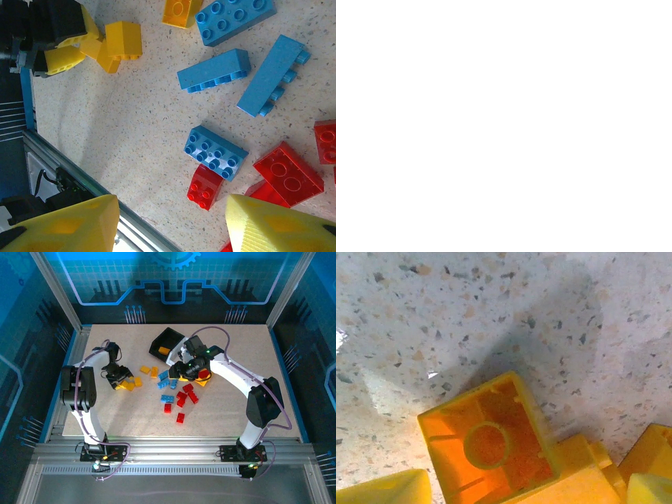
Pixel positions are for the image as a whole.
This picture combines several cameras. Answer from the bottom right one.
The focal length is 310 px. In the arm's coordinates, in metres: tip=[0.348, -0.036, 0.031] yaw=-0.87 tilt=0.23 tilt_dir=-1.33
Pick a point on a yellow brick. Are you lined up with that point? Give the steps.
Yellow brick: pixel (488, 450)
Going straight down, the gripper lands at: (527, 487)
Offset right in the image ≈ -0.010 m
Offset up in the image ≈ 0.008 m
Image right, in the arm's axes = (cos(yaw), sin(yaw)) = (cos(-0.87), sin(-0.87)) = (0.645, -0.764)
Image up, in the arm's axes = (-sin(yaw), cos(yaw)) = (0.764, 0.645)
Move = offset right × image right + offset up × image up = -0.010 × (0.645, -0.764) + 0.008 × (0.764, 0.645) = (0.000, 0.013) m
Goal = tip + move = (0.348, -0.036) + (0.000, 0.013) = (0.348, -0.023) m
Length of the move = √(0.000² + 0.013²) = 0.013 m
Lined up (within 0.02 m)? 0.013 < 0.02, so yes
